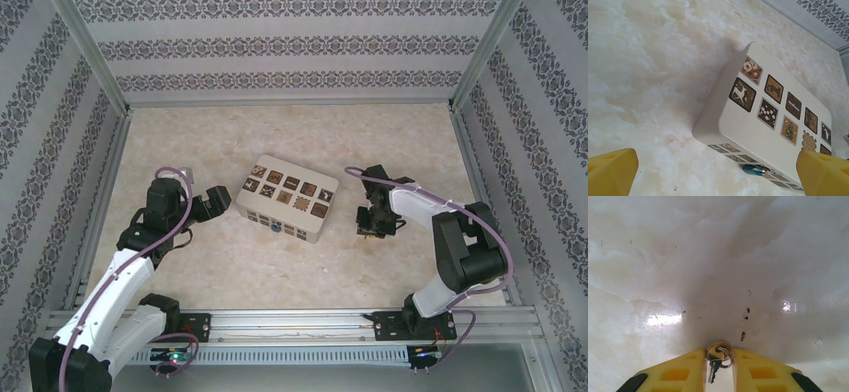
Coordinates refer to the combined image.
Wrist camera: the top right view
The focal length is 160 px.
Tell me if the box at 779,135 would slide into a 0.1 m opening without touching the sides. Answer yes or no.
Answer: No
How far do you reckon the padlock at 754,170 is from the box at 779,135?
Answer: 0.069 m
